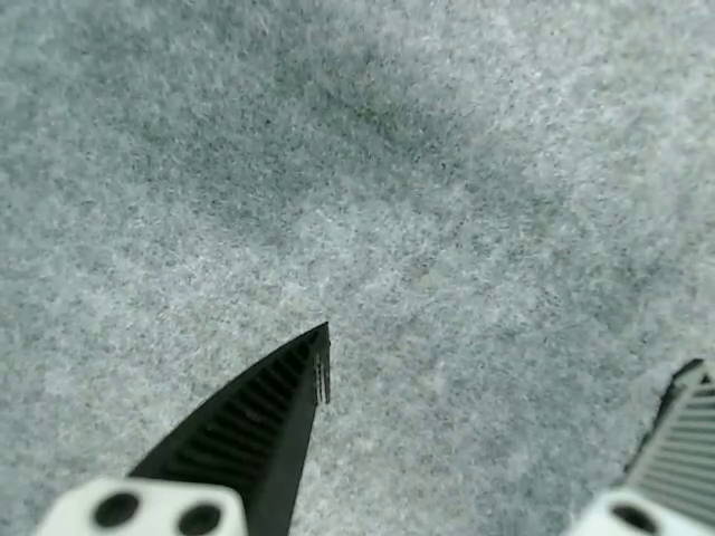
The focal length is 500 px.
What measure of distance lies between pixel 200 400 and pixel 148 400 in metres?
0.02

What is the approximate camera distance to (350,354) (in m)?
0.15

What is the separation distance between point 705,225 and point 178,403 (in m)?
0.17

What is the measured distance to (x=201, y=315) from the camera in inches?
5.87

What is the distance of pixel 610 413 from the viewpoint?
0.518ft

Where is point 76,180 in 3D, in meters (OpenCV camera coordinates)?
(-0.079, -0.025, 0.143)

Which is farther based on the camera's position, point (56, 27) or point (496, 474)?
point (496, 474)

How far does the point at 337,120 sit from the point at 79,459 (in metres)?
0.13

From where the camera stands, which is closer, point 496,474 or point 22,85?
point 22,85

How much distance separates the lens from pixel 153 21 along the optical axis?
5.43 inches

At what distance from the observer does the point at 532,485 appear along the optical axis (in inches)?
6.31

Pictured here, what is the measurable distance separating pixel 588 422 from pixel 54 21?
7.63 inches

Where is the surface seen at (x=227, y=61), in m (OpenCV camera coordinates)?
(-0.036, -0.057, 0.140)

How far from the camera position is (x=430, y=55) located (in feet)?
0.46

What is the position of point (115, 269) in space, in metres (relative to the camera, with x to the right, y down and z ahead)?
(-0.070, 0.000, 0.146)

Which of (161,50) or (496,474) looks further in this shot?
(496,474)

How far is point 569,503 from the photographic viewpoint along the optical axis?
0.530 ft

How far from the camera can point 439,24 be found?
141mm

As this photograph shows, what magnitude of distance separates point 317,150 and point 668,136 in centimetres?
10.2

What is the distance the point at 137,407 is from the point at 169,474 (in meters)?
0.08

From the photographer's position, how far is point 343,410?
0.15 metres
